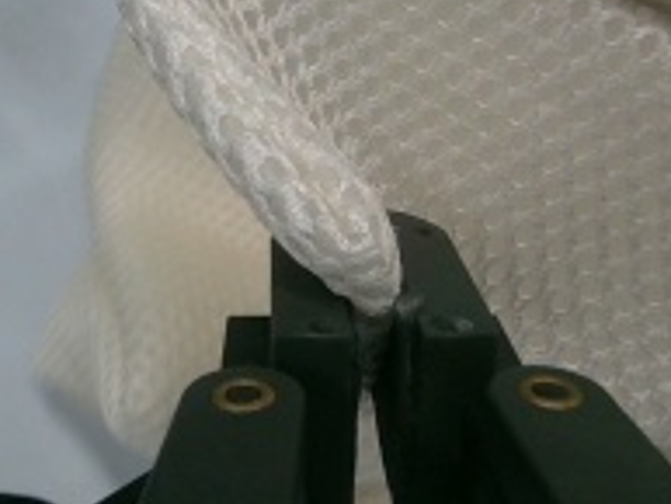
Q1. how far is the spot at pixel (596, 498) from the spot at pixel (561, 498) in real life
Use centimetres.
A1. 0.3 cm

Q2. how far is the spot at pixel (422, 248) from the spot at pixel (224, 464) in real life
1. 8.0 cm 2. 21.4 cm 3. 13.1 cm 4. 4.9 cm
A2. 4

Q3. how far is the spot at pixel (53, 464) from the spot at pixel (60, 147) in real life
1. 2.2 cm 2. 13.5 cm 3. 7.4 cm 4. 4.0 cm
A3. 2

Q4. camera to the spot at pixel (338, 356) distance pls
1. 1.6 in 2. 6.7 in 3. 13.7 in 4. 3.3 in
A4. 4

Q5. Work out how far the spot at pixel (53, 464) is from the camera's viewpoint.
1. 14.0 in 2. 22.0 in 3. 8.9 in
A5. 3

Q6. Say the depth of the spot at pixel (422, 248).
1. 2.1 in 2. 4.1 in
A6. 2

